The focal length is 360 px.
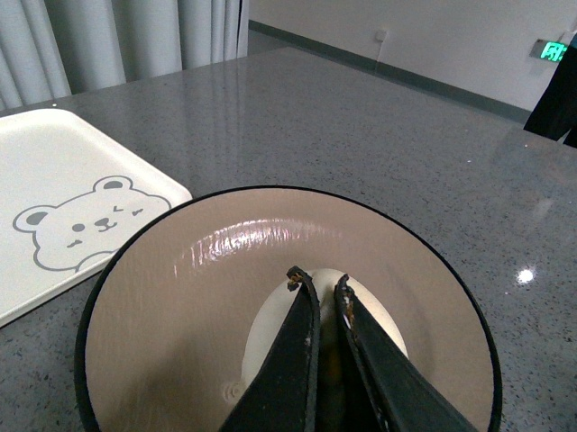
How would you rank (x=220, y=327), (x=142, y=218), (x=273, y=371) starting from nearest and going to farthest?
(x=273, y=371), (x=220, y=327), (x=142, y=218)

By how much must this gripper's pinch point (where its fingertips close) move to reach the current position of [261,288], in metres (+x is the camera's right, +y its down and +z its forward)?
(-0.027, 0.024, 0.142)

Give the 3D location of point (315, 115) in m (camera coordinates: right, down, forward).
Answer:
(0.041, -0.156, 0.529)

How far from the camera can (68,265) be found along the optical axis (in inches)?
10.42

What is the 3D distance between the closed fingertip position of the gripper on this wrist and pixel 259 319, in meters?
0.022

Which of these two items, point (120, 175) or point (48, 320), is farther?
point (120, 175)

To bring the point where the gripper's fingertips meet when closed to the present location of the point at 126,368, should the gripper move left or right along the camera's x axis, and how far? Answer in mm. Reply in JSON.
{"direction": "left", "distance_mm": 86}

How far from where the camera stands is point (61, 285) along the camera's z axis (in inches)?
9.55

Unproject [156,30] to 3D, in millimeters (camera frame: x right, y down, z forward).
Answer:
(-205, -298, 555)

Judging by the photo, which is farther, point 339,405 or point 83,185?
point 83,185

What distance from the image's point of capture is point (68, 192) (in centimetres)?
33.4

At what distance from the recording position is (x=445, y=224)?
0.350m

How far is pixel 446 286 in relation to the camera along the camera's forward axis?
0.224 meters

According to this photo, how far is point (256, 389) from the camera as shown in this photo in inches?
2.47

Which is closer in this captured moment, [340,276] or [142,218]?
[340,276]

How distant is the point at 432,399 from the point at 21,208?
14.13 inches

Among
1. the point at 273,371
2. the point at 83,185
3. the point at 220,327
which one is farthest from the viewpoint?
the point at 83,185

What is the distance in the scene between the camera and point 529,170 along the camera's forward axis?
461 mm

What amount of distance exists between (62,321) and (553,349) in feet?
1.087

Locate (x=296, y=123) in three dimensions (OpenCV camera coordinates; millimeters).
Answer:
(11, -137, 503)

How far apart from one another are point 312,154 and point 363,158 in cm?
6.3

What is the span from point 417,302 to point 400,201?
166mm

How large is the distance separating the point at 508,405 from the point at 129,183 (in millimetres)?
354

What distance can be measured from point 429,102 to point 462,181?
26.6cm

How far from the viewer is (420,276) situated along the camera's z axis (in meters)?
0.236

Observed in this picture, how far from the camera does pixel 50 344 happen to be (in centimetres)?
21.7

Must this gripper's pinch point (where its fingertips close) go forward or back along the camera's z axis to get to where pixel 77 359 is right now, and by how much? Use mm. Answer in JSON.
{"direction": "forward", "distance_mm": 61}
